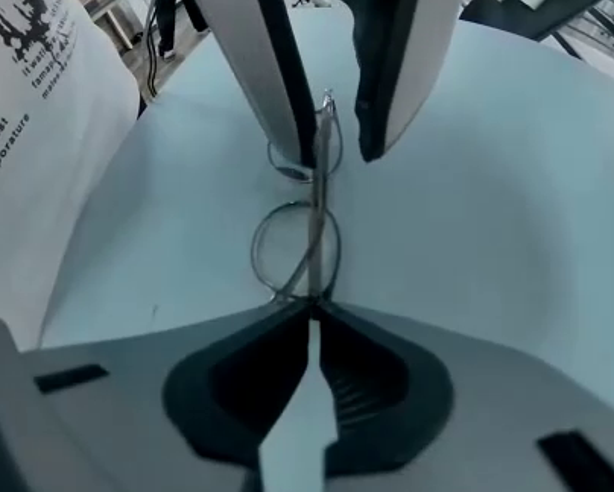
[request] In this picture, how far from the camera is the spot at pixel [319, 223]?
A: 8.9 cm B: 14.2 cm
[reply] B
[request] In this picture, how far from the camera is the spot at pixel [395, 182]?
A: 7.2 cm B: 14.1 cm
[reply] B
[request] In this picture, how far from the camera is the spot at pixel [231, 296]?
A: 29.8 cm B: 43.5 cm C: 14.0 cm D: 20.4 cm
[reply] C
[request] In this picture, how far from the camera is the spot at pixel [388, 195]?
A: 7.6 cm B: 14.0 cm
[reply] B
